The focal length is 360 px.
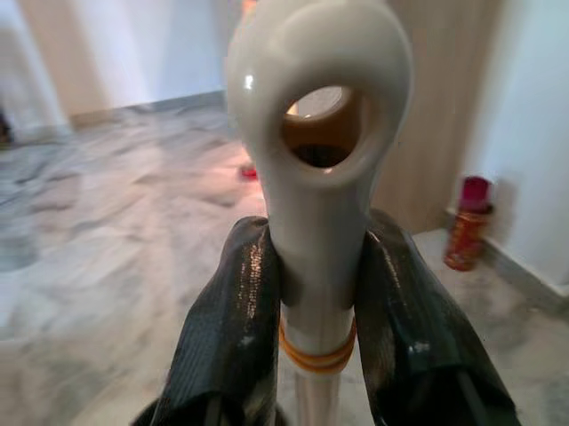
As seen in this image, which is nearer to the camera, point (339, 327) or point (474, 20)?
point (339, 327)

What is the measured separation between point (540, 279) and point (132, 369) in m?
1.143

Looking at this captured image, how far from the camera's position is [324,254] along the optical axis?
0.074m

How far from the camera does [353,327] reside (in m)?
0.103

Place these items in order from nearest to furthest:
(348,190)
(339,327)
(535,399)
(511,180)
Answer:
(348,190) < (339,327) < (535,399) < (511,180)

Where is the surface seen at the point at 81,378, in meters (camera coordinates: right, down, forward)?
(-0.538, 0.439, 0.937)

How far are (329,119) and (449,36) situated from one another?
1.040m

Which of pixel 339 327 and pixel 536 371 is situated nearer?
pixel 339 327

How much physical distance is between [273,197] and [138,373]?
3.424 feet

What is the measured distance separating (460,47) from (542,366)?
84.3 cm

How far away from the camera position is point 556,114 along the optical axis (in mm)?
888

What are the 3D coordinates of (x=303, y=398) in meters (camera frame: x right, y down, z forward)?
(0.005, 0.065, 0.124)

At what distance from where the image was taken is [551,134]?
0.905 m

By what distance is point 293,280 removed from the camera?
0.083 m

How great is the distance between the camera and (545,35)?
879mm

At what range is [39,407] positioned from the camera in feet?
2.915

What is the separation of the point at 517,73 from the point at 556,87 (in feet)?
0.361

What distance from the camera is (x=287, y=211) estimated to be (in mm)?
70

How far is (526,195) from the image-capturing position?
3.285 feet

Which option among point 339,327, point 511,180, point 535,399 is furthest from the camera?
point 511,180

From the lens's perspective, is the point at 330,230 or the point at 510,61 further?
the point at 510,61

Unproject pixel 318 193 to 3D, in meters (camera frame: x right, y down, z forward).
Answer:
(0.005, -0.003, 0.064)

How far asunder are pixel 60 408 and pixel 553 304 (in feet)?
4.287
